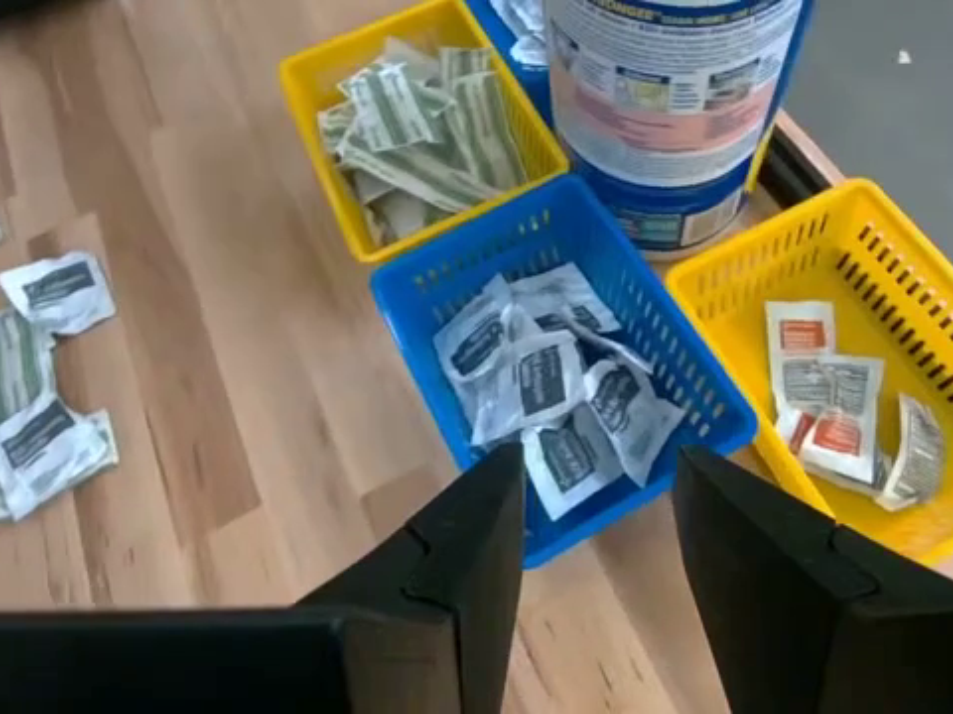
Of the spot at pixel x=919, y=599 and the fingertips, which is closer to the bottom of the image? The spot at pixel x=919, y=599
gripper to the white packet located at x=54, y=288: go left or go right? Left
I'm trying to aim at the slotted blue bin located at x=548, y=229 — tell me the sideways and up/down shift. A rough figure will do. Left: 1 centimetre, then up: 0 centimetres
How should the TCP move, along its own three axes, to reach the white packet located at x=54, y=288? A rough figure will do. Left: 30 centimetres, down: 4 centimetres, forward: 27 centimetres
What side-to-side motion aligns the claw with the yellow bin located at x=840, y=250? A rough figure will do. Right: 14 centimetres
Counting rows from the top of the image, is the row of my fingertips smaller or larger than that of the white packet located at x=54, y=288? Larger
